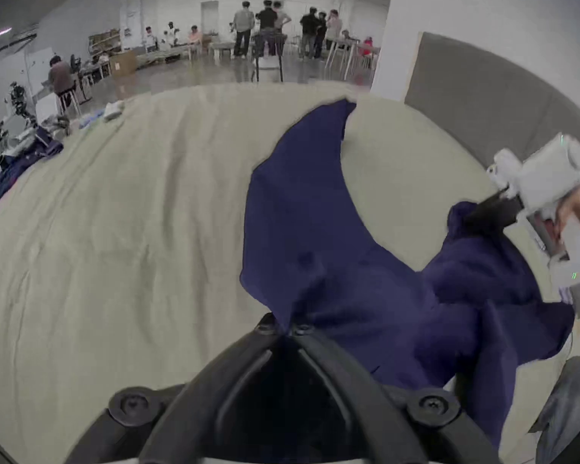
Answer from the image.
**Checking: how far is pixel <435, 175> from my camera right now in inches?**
About 15.3 inches.

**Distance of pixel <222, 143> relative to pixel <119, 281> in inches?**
About 11.4 inches.

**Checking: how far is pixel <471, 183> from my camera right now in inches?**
About 15.9 inches.

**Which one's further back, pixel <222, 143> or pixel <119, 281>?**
Pixel <222, 143>.

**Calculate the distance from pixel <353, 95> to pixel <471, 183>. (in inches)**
About 21.4 inches.

